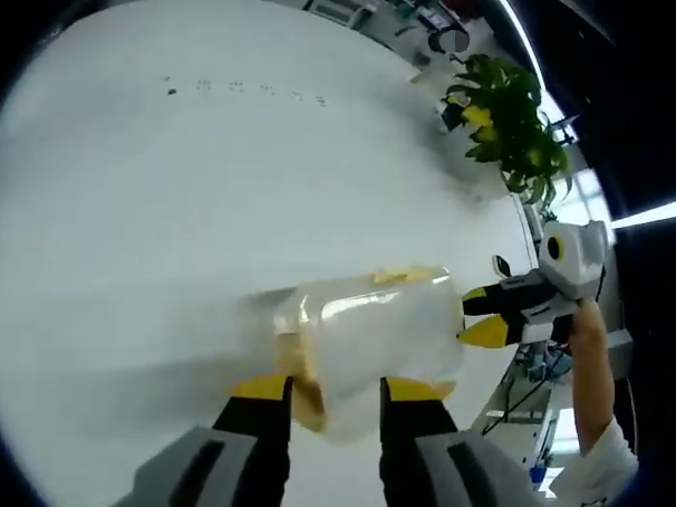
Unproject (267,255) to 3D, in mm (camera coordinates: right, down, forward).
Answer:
(-61, 1, 197)

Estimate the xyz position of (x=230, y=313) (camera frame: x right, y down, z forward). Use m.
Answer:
(-0.084, 0.046, 0.166)

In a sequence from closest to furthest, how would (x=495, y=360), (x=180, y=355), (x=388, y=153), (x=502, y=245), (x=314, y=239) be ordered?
(x=180, y=355), (x=314, y=239), (x=388, y=153), (x=495, y=360), (x=502, y=245)

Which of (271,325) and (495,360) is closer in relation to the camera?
(271,325)

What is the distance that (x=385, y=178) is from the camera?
0.324 m

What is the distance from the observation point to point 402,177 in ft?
1.151

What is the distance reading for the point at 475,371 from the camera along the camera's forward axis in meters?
0.347

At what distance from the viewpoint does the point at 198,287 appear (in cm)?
15.7

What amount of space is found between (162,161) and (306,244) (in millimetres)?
164

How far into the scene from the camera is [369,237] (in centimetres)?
27.2

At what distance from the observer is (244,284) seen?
0.179 m

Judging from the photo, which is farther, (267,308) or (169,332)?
(267,308)

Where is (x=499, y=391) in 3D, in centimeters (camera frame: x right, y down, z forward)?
(203.1, 167.6, 204.3)

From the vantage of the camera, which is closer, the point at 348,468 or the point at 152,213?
the point at 152,213

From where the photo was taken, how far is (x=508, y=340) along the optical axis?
0.161 m

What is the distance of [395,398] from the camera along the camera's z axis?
80mm

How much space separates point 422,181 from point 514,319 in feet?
0.955

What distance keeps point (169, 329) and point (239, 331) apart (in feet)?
0.188

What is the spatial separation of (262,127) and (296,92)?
0.346 ft

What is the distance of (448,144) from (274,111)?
17.43 inches

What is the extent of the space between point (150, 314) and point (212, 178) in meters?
0.128

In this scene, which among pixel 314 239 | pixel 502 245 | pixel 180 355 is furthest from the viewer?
pixel 502 245

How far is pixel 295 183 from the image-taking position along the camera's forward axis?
0.765ft
